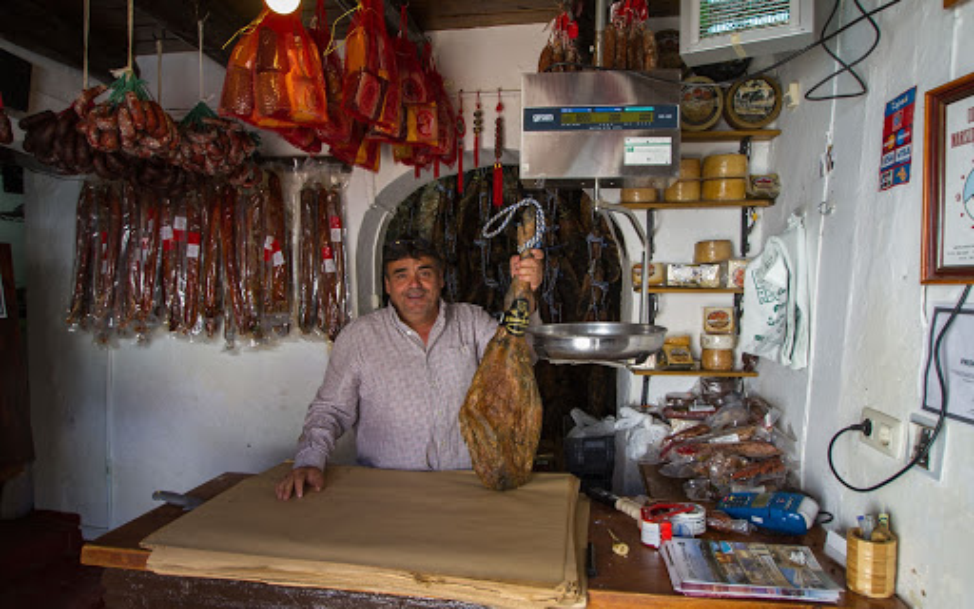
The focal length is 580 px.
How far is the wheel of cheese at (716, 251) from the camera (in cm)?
276.8
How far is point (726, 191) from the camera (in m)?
2.641
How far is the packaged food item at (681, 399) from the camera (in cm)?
293.2
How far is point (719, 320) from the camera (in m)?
2.816
